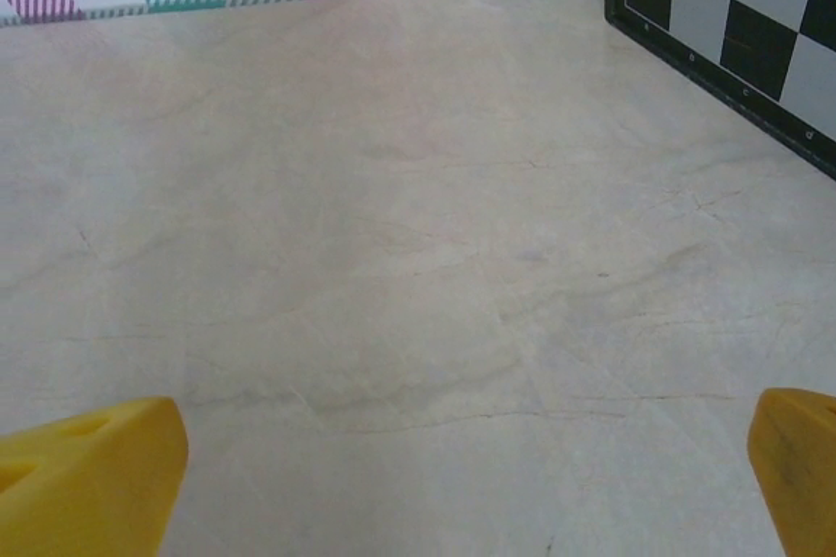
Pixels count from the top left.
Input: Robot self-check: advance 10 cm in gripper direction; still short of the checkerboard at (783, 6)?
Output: Yes.
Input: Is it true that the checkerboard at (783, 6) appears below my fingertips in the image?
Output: No.
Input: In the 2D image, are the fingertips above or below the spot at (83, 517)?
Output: In the 2D image, the fingertips are above the spot at (83, 517).
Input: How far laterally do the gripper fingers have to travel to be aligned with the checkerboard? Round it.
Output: For the checkerboard: 14 cm to the right.
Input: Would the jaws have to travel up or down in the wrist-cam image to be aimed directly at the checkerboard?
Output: Up in the wrist-cam view.
